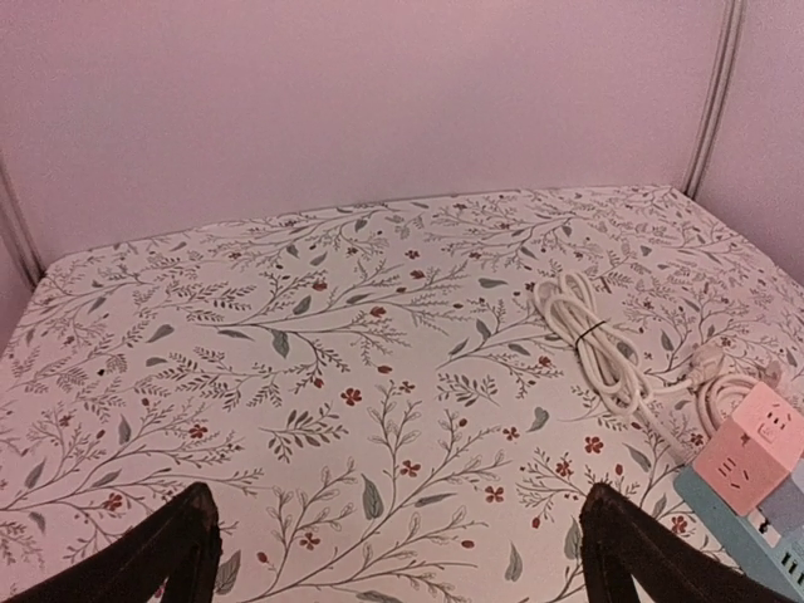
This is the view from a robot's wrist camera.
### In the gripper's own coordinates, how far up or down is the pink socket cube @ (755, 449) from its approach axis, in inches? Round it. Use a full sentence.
In the gripper's frame, the vertical correction needed to align with the pink socket cube @ (755, 449) is 3 in down.

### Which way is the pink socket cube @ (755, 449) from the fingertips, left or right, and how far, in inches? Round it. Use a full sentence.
Measured left/right from the fingertips, the pink socket cube @ (755, 449) sits 9 in right.

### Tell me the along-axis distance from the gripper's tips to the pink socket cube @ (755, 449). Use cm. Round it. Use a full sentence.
The axial distance from the jaws to the pink socket cube @ (755, 449) is 7 cm.

